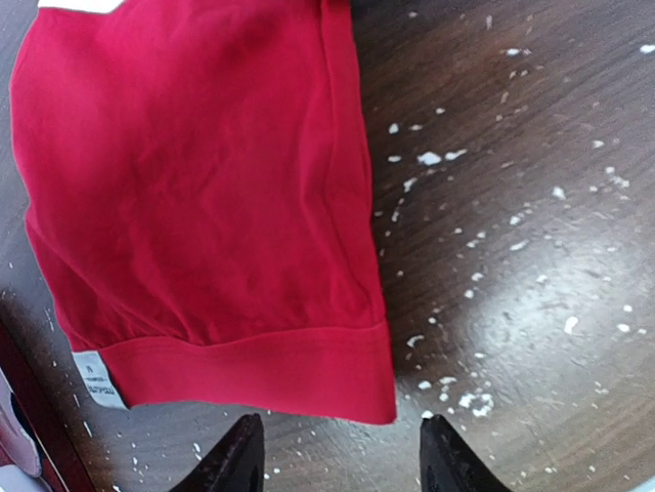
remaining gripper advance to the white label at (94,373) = 0.036 metres
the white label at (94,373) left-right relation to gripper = left
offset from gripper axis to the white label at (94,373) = 0.125 metres left; 0.026 metres down
